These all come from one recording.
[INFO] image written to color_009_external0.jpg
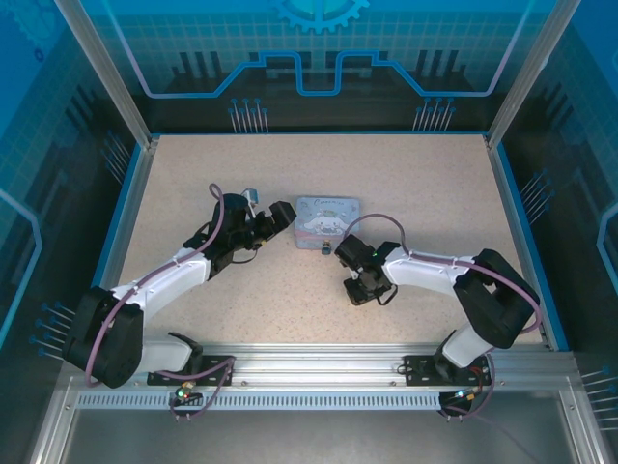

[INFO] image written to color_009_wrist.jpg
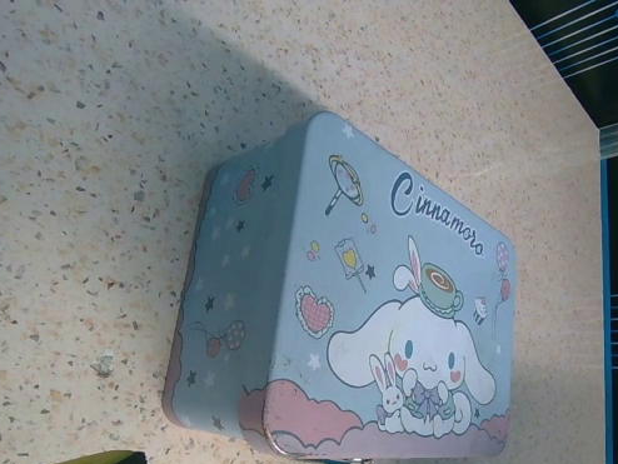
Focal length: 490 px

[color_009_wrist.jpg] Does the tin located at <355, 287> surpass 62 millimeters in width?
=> yep
